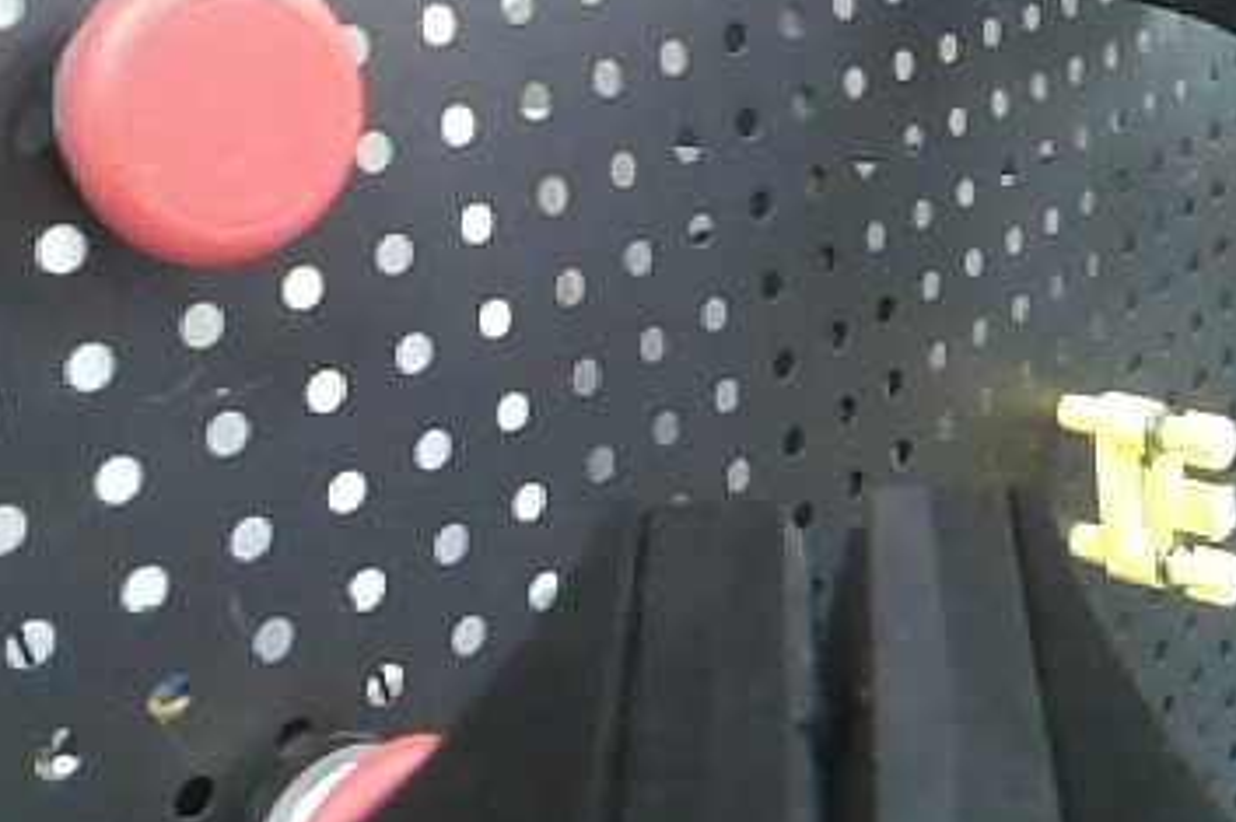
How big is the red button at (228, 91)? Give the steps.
Physical size: about 3.8 cm
Endpoints: (102, 217), (320, 0)
Apparent size = sqrt((320 - 102)^2 + (217 - 0)^2) = 308 px
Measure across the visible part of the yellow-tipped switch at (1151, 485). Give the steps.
Physical size: about 4.1 cm
Endpoints: (1147, 401), (1157, 587)
Apparent size = sqrt((1157 - 1147)^2 + (587 - 401)^2) = 186 px
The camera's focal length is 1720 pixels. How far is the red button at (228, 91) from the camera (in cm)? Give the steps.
Distance from the camera = focal length * physical size / apparent size = 1720 * 3.8 / 308 = 21.2 cm
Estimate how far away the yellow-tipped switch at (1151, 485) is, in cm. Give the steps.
Distance from the camera = focal length * physical size / apparent size = 1720 * 4.1 / 186 = 37.9 cm
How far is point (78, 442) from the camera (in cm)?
22.3
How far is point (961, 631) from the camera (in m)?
0.091
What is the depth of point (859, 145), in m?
0.339
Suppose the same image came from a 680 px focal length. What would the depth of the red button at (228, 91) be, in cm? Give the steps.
Distance from the camera = focal length * physical size / apparent size = 680 * 3.8 / 308 = 8.4 cm
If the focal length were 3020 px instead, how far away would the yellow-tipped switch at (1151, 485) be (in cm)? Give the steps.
Distance from the camera = focal length * physical size / apparent size = 3020 * 4.1 / 186 = 66.6 cm
